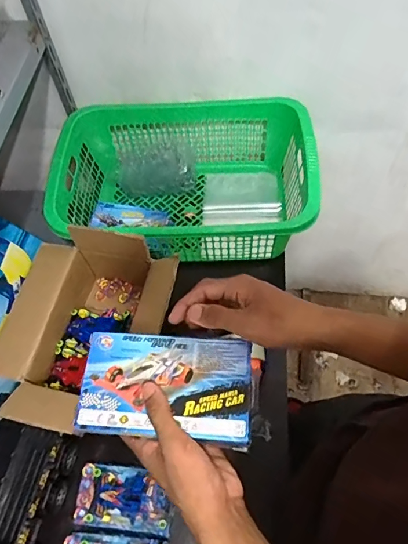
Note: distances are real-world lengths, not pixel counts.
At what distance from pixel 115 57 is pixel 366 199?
82.9 cm

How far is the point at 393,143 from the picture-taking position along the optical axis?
1.06 m

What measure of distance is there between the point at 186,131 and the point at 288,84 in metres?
0.26

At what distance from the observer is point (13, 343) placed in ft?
2.56

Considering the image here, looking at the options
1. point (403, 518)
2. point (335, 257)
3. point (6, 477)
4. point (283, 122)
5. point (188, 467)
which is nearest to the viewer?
point (403, 518)

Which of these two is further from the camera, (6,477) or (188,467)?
(6,477)

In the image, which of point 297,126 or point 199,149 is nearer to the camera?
point 297,126

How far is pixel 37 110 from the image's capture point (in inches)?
41.49

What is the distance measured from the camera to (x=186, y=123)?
39.90 inches

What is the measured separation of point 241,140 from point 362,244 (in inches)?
26.46

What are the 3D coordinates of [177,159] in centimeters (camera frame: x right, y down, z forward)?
(-6.1, -26.0, 96.7)

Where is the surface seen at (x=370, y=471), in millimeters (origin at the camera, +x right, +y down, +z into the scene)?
(139, 166, 348)

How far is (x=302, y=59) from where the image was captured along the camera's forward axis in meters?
0.92

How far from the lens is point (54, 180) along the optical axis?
87.2cm

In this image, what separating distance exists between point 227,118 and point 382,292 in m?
1.03

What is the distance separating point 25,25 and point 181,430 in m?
0.79

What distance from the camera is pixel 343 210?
1358mm

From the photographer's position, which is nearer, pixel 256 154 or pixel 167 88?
pixel 167 88

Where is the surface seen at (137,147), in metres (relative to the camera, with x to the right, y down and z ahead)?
(-0.170, -0.317, 1.056)

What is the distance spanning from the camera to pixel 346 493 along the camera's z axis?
370mm

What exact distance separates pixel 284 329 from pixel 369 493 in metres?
0.15

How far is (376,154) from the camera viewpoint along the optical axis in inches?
43.89

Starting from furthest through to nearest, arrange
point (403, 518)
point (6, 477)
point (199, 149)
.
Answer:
point (199, 149) → point (6, 477) → point (403, 518)
